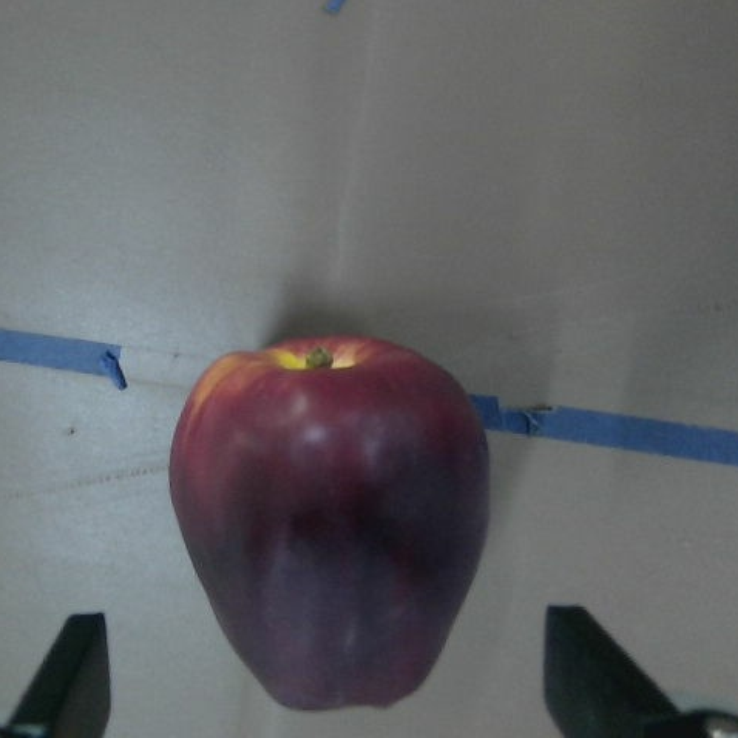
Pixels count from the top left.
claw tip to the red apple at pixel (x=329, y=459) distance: 0.043 meters
